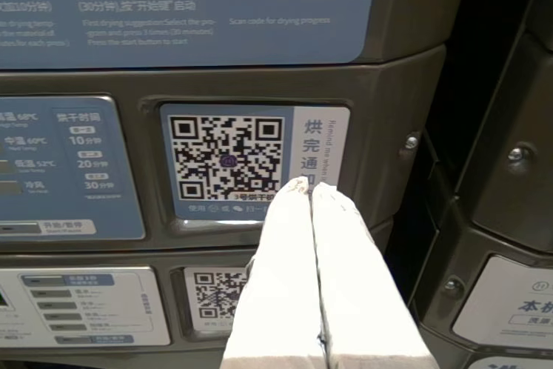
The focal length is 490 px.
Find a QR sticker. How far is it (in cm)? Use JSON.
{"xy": [226, 146], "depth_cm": 26.6}
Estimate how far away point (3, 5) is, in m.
0.20
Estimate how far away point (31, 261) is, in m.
0.32
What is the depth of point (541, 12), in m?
0.25
